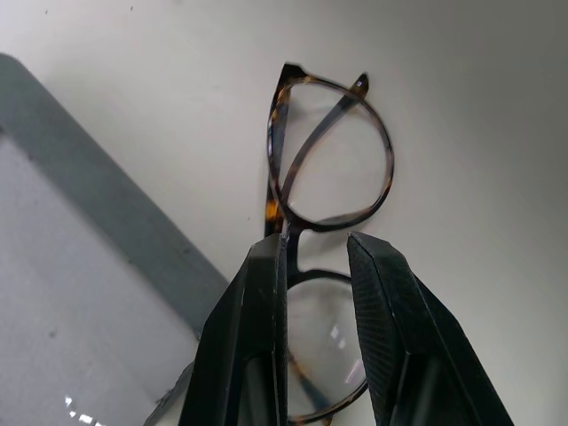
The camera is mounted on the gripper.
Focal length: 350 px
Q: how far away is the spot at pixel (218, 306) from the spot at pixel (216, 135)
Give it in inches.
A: 3.4
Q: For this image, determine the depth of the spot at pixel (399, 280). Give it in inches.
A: 2.9
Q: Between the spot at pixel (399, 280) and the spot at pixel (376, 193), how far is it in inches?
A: 2.2
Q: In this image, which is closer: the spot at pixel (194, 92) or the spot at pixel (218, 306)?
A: spot at pixel (218, 306)
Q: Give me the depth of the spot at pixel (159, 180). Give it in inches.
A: 5.7
